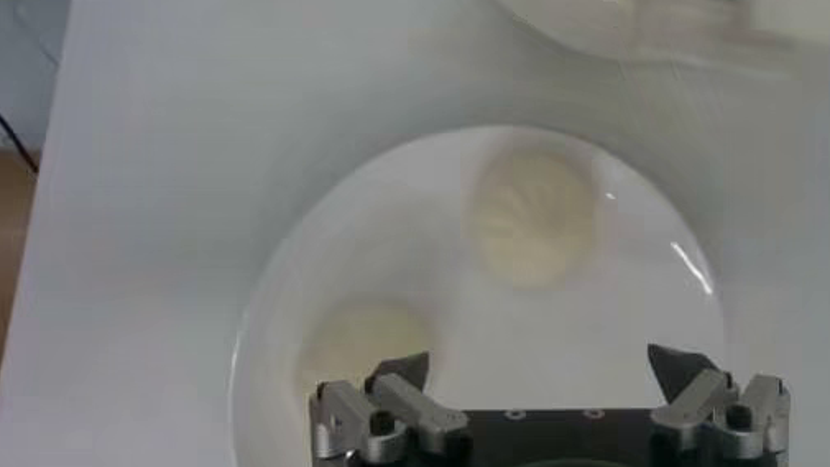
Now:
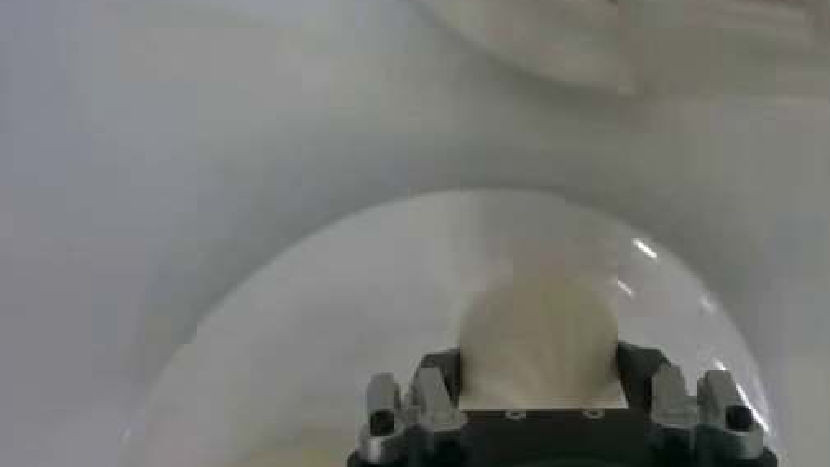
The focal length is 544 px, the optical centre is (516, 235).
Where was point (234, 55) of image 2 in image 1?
[327, 9]
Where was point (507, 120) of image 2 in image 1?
[531, 74]
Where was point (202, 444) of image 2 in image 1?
[301, 300]
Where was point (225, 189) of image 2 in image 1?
[318, 113]
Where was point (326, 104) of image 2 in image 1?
[395, 52]
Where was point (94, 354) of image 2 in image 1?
[219, 231]
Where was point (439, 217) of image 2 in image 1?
[481, 142]
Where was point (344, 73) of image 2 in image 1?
[409, 28]
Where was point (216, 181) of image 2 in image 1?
[311, 106]
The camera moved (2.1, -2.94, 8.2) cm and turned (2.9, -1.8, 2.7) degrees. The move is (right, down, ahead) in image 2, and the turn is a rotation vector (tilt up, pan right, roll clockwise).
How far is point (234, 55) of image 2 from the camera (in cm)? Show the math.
Same point in image 1: (327, 9)
Lens distortion: small
With the camera's turn undone = (327, 9) rotated by (-2.9, 1.8, -2.7) degrees = (340, 51)
Disparity in x = 340 - 234 = 106 px
Pixels from centre = 340 - 516 = -176 px
Depth = (focal length * move right - pixels from centre * move ahead) / disparity = (544 * 2.1 - (-176) * 8.2) / 106 = (1142.4 - (-1443.2)) / 106 = 2585.6 / 106 = 24.4 cm
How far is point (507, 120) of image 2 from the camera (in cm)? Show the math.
Same point in image 1: (531, 74)
Lens distortion: small
With the camera's turn undone = (531, 74) rotated by (-2.9, 1.8, -2.7) degrees = (541, 102)
Disparity in x = 541 - 507 = 34 px
Pixels from centre = 541 - 516 = 25 px
Depth = (focal length * move right - pixels from centre * move ahead) / disparity = (544 * 2.1 - 25 * 8.2) / 34 = (1142.4 - 205) / 34 = 937.4 / 34 = 27.6 cm
